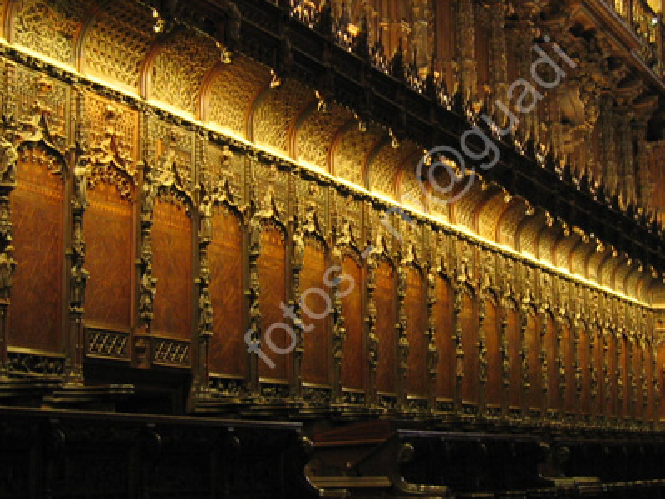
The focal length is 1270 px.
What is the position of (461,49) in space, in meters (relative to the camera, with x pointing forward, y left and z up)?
(14.42, -1.48, 2.30)

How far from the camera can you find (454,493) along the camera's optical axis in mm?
6730

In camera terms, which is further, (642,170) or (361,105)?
(642,170)

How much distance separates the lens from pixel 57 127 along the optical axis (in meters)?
7.62

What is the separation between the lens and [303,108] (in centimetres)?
983

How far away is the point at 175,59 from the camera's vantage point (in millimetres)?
8553

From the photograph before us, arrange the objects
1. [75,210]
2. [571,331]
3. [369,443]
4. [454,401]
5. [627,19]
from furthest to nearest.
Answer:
[627,19] > [571,331] > [454,401] > [75,210] > [369,443]

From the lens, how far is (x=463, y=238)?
13.2m

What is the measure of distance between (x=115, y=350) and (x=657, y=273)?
12650 millimetres

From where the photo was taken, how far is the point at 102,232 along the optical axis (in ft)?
26.2

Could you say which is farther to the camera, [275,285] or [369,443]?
[275,285]

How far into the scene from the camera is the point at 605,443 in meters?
9.60

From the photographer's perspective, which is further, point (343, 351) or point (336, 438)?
point (343, 351)

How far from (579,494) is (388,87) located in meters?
3.94

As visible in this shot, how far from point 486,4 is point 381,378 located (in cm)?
612

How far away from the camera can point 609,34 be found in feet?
59.7

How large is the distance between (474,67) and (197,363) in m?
7.10

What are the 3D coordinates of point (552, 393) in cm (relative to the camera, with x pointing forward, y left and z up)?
(1539, -270, -176)

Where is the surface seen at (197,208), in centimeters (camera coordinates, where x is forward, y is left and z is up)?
(882, 93, 28)

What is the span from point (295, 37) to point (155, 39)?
134 centimetres

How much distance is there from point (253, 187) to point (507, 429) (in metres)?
4.66

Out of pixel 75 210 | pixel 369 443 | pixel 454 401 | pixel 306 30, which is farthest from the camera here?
pixel 454 401

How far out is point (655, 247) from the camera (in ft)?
60.1
